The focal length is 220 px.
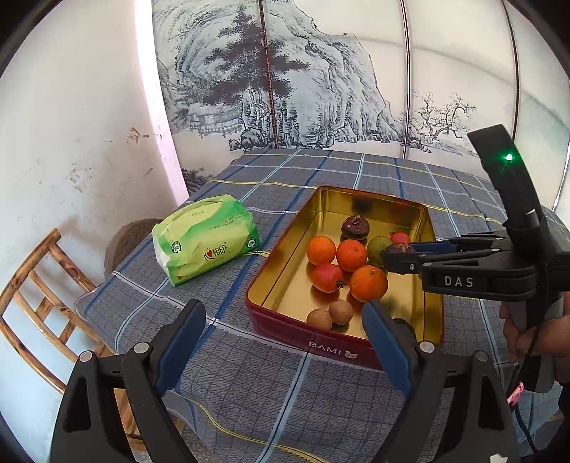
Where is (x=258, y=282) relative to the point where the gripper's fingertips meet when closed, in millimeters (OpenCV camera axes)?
(-24, 3, 73)

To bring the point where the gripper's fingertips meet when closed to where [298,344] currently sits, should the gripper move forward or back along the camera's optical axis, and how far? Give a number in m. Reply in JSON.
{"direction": "forward", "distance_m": 0.056}

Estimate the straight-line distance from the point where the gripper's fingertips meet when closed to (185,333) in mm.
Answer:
65

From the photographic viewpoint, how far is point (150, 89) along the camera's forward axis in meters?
0.673

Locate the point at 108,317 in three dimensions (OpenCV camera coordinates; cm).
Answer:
(-23.7, 10.2, 21.4)

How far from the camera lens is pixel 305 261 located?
279mm

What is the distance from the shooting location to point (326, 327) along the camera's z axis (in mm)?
188

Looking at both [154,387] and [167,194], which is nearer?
[154,387]

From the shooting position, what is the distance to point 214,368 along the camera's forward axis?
0.566 feet

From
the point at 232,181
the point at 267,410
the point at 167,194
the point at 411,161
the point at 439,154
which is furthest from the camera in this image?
the point at 167,194

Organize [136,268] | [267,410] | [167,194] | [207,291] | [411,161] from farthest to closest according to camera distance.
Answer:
[167,194] → [411,161] → [136,268] → [207,291] → [267,410]

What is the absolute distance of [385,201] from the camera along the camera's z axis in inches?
12.14

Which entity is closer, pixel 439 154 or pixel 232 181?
pixel 232 181

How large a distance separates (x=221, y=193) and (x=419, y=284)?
0.414 meters

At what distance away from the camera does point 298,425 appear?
0.131 metres

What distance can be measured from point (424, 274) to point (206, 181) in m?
1.016

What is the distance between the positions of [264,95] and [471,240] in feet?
2.572

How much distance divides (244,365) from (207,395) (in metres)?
0.047

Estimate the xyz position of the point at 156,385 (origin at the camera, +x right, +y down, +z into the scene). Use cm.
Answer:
(-4.2, 4.8, 5.2)

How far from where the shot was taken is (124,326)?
205 millimetres

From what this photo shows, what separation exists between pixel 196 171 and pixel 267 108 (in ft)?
1.499

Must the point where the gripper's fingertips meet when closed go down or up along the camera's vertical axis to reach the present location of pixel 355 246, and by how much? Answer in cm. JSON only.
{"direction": "up", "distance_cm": 3.0}

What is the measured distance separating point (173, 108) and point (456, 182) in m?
1.093

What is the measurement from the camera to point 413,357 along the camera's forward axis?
0.062 meters

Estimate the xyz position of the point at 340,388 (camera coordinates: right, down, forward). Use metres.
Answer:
(0.050, 0.127, 0.154)

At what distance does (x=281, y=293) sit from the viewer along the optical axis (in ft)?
0.796

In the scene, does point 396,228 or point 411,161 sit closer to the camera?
point 396,228
